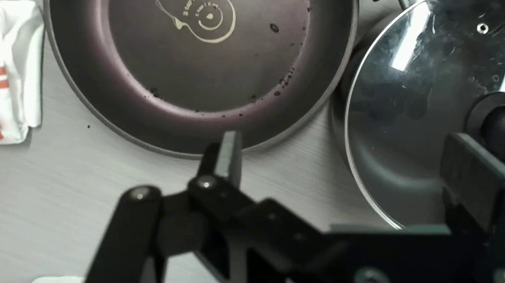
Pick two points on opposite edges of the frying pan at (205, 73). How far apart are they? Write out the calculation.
Real size ~ 30.6 cm
Edges: (50, 40), (353, 40)
Size in pixels = 353 - 50 = 303 px
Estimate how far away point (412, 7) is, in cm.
32.5
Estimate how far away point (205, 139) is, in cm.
42.2
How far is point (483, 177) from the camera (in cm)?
13.2
